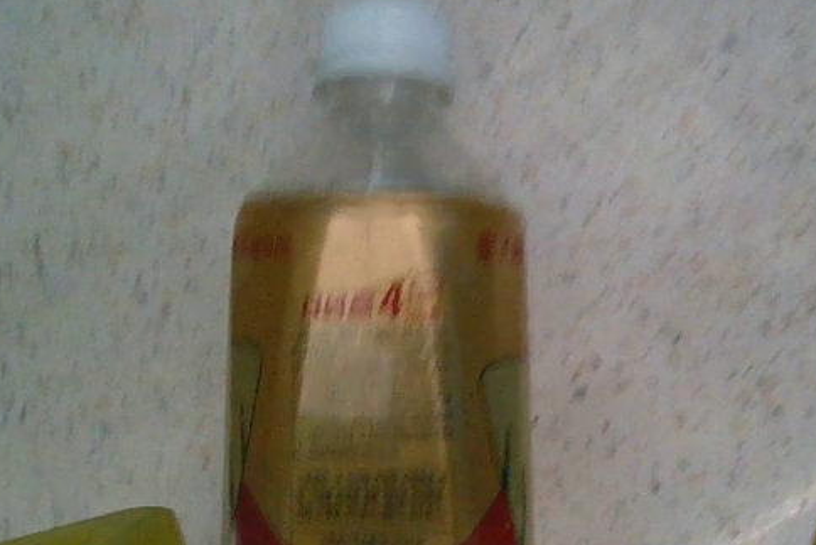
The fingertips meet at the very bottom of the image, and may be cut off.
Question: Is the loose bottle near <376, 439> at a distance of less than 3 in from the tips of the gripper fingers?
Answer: Yes.

